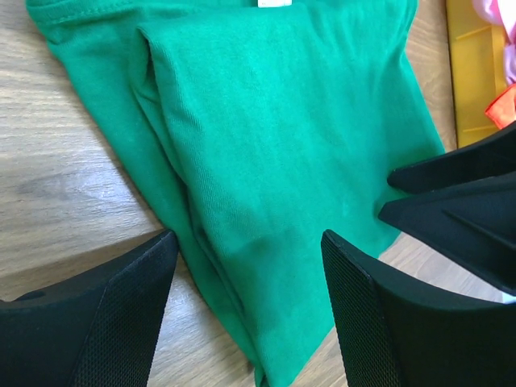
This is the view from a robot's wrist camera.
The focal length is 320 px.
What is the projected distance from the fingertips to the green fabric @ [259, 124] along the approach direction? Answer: about 0.043 meters
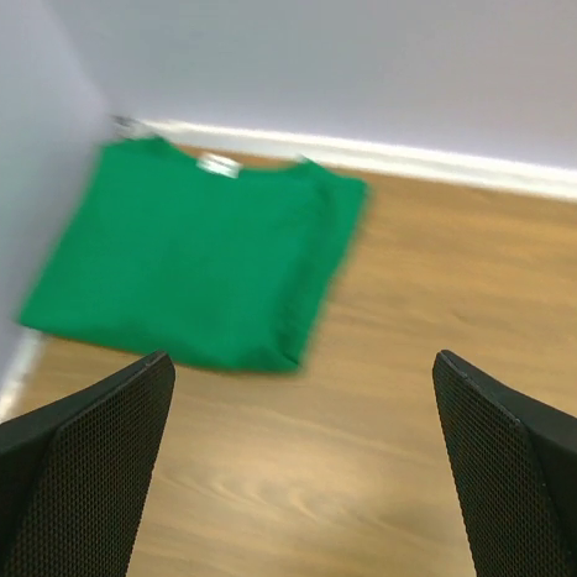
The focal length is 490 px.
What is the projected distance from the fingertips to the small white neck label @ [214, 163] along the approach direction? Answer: about 0.335 meters
